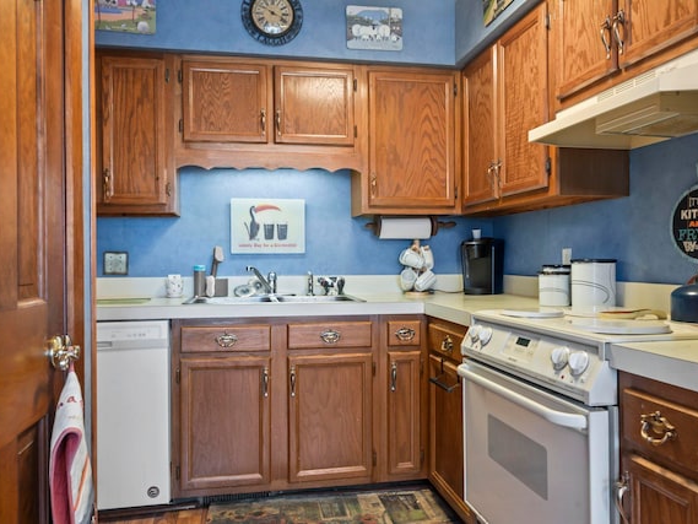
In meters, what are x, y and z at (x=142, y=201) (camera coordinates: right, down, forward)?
(-0.99, -0.29, 2.72)

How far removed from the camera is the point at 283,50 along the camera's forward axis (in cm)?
278

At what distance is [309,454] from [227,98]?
5.71ft

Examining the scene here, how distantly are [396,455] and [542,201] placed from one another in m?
1.32

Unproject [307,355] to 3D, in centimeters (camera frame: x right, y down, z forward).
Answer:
(-19, 42, 253)

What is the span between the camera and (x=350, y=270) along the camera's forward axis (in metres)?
3.19

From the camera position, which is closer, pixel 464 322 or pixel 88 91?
pixel 88 91

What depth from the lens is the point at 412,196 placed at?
294 cm

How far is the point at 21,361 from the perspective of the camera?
106 cm

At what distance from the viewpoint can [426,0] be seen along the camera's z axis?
116 inches

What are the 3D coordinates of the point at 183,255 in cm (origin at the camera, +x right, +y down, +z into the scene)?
(-89, -3, 302)

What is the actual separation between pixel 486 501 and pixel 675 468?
879 mm

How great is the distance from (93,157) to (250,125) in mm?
1394

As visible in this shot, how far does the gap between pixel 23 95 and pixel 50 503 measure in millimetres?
821

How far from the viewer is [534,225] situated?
2798 mm

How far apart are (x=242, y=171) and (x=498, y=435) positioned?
1954 mm

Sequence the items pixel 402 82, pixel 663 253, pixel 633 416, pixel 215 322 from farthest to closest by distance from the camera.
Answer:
1. pixel 402 82
2. pixel 215 322
3. pixel 663 253
4. pixel 633 416

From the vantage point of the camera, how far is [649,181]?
6.58 ft

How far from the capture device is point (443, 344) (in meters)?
2.38

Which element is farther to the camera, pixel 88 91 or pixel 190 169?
pixel 190 169

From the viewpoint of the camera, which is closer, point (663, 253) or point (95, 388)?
point (95, 388)

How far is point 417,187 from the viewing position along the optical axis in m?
2.95

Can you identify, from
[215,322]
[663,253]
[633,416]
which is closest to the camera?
[633,416]
